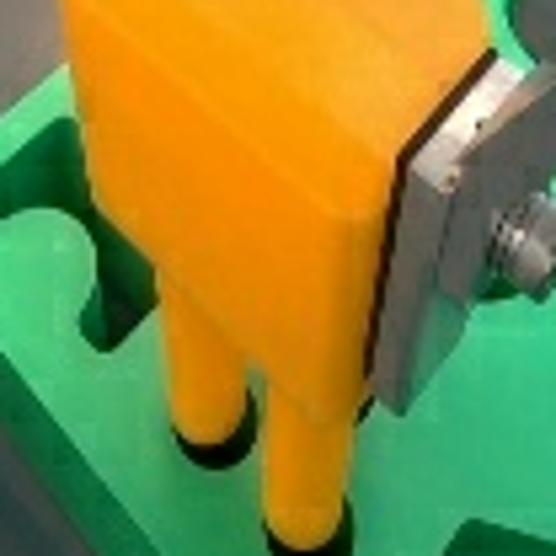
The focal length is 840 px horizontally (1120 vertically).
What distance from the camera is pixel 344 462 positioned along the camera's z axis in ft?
0.56

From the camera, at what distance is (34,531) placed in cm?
24.3

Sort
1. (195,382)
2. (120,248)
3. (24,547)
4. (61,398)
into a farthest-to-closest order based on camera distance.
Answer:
(120,248)
(24,547)
(61,398)
(195,382)

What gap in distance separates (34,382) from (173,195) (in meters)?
0.09

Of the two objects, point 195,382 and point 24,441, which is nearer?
point 195,382

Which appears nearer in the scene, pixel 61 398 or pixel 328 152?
pixel 328 152

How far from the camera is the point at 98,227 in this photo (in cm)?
27.5

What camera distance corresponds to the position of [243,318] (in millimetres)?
138

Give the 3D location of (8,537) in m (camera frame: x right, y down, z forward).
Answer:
(-0.081, 0.058, 0.241)

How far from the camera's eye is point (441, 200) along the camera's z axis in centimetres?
10.7

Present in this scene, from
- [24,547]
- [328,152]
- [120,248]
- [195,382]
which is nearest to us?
[328,152]

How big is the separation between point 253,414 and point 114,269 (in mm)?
92

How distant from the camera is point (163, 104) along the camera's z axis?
0.13m

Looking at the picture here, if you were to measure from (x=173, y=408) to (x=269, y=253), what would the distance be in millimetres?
81

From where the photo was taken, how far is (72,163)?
0.27m

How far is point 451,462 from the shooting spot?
20.8 centimetres

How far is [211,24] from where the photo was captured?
12.5 centimetres

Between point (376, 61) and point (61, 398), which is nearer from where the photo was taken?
point (376, 61)

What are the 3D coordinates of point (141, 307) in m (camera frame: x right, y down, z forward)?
(-0.046, 0.008, 0.278)

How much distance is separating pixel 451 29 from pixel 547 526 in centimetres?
11.2

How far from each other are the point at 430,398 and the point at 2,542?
0.13m

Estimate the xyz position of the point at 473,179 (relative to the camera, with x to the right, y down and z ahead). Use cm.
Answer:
(2.4, -0.9, 10.7)
